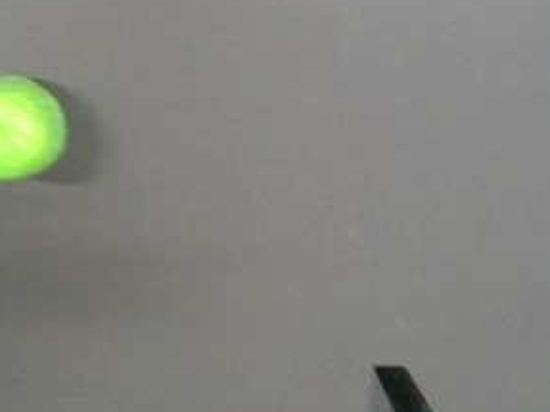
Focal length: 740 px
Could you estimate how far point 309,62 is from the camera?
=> The depth is 546 mm.
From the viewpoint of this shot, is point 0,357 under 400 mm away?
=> nope
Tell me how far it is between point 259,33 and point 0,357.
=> Roughly 330 mm in a straight line.
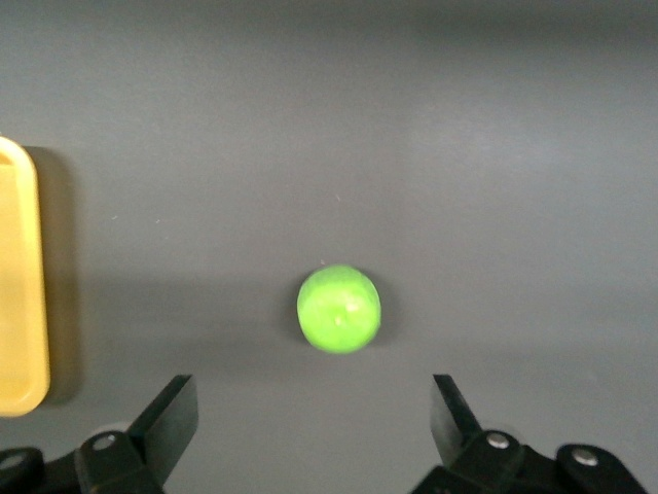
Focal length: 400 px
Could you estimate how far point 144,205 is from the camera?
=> The depth is 380 mm.
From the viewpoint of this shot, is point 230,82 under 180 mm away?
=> nope
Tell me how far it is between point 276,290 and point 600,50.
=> Roughly 369 mm in a straight line.
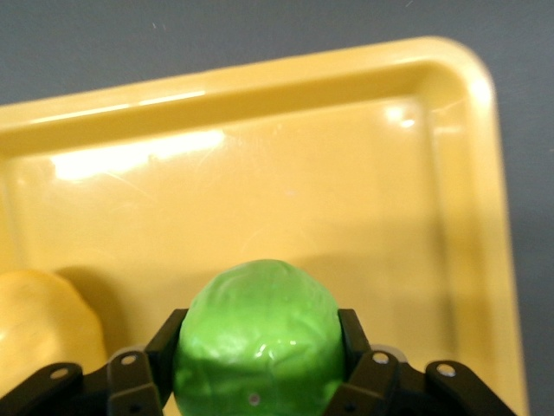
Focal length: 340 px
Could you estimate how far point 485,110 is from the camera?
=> The depth is 182 mm.
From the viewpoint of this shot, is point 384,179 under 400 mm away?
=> yep
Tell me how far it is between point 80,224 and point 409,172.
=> Roughly 220 mm in a straight line.
